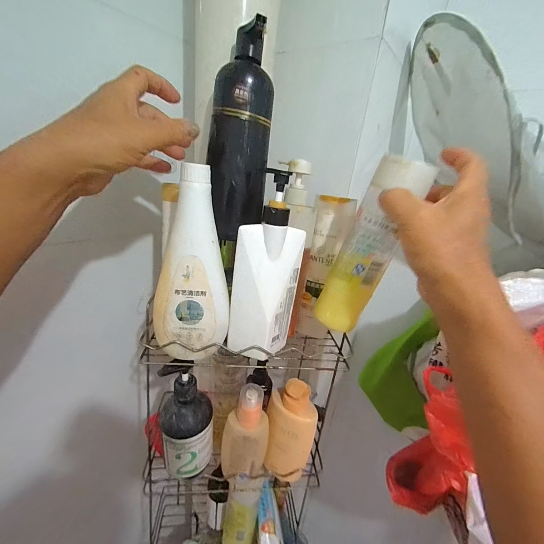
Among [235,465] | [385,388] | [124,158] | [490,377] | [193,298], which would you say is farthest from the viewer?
[385,388]

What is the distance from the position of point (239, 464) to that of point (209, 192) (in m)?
0.382

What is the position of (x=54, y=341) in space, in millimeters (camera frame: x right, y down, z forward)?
(-354, 113, 439)

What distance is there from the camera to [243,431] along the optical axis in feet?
1.215

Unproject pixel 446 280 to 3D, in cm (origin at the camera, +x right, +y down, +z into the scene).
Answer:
(13.4, 0.6, 20.7)

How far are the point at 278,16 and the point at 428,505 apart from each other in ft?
2.360

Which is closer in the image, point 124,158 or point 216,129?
point 124,158

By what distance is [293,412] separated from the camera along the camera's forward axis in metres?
0.376

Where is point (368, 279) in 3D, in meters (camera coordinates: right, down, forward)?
(0.110, 0.009, 0.306)

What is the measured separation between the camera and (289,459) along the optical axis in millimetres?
406

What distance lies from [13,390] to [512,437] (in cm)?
60.6

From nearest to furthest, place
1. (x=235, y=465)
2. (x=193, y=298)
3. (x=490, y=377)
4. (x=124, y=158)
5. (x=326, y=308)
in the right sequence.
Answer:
(x=490, y=377)
(x=124, y=158)
(x=193, y=298)
(x=326, y=308)
(x=235, y=465)

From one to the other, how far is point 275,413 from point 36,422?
16.84 inches

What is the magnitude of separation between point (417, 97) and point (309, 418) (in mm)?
529

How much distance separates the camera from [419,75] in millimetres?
425

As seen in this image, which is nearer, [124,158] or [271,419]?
[124,158]

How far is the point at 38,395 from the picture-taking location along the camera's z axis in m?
0.456

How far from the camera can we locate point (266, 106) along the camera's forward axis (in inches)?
12.91

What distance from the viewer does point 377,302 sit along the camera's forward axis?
721 mm

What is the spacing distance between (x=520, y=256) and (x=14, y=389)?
86.2cm

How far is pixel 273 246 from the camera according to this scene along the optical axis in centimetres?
31.0

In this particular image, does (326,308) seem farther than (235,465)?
No

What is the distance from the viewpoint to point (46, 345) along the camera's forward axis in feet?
1.410
